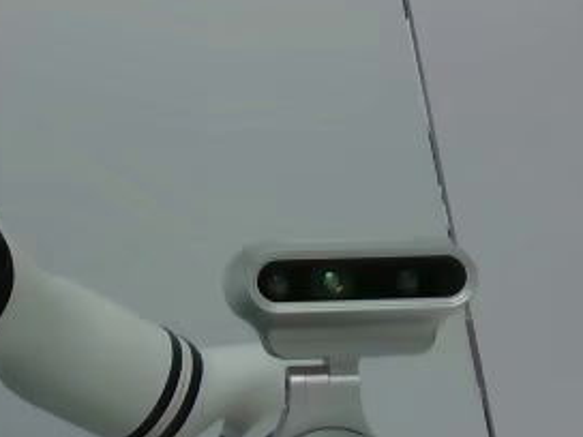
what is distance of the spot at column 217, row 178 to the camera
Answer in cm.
About 85.3 cm.
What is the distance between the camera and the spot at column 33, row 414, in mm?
About 868 mm.
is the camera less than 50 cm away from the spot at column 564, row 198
No.
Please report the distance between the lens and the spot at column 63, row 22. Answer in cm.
About 85.2 cm.
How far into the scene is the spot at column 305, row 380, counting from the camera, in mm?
About 529 mm.
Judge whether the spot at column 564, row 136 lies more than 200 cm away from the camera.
No.
